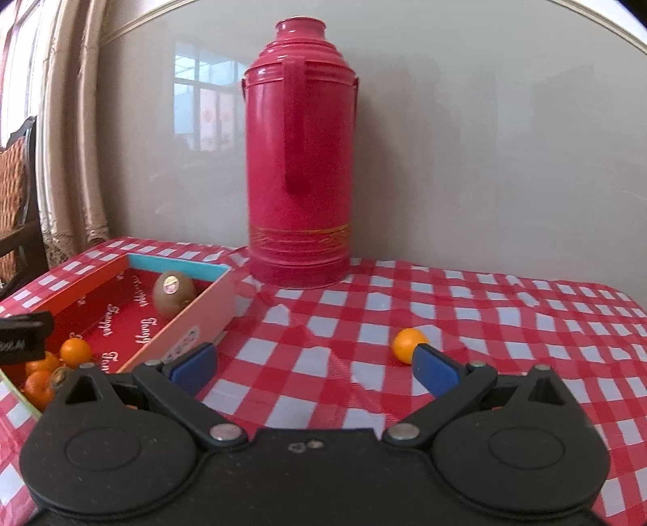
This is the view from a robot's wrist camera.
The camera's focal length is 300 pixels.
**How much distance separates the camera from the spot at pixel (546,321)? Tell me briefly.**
That's 30.8 centimeters.

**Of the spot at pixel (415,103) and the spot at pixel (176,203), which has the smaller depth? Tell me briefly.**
The spot at pixel (415,103) is closer to the camera.

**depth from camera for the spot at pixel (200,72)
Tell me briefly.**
It's about 46.9 centimeters away.

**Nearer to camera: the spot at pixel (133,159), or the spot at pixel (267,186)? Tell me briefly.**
Closer: the spot at pixel (267,186)

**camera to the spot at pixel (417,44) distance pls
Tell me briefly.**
Its depth is about 36.5 centimeters.

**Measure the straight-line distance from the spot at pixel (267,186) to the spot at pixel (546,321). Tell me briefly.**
The distance is about 40.4 centimeters.

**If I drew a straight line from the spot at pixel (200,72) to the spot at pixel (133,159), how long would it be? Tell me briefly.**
Looks like 26.5 centimeters.

